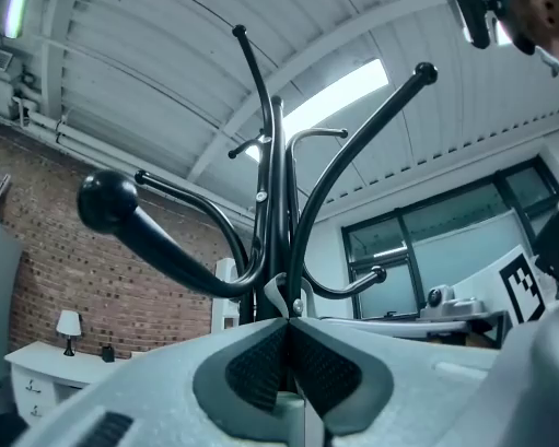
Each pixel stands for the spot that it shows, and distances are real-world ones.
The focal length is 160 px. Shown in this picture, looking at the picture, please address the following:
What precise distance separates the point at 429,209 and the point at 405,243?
2.206 feet

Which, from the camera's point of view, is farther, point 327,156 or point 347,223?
point 347,223

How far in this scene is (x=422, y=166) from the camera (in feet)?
5.82

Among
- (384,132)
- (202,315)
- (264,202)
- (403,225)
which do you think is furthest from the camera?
(403,225)

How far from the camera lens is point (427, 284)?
1607mm

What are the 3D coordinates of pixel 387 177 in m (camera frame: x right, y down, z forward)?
(1.526, -0.679, 2.061)

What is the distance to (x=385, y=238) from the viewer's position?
225.7 cm

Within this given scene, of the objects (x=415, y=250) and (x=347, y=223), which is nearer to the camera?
(x=415, y=250)

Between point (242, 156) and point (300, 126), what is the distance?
0.90m

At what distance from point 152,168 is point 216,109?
854 mm

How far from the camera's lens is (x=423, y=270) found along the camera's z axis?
170.4cm

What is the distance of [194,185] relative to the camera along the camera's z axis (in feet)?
5.67

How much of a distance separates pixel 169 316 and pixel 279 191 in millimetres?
2007

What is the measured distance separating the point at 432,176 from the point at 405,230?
2.775 ft

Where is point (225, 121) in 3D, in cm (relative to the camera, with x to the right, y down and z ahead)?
(-50.4, -96.2, 140.9)

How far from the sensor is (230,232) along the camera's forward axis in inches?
6.60

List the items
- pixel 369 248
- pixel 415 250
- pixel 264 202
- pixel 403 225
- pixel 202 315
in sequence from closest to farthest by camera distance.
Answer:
pixel 264 202
pixel 202 315
pixel 415 250
pixel 403 225
pixel 369 248

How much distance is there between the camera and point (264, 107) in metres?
0.23

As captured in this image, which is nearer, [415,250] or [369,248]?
[415,250]

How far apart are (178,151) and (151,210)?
29.57 inches

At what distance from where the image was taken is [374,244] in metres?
2.35

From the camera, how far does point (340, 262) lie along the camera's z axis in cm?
225.4

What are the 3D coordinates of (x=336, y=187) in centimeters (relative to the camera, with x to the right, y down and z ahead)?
(82.3, -53.6, 231.4)
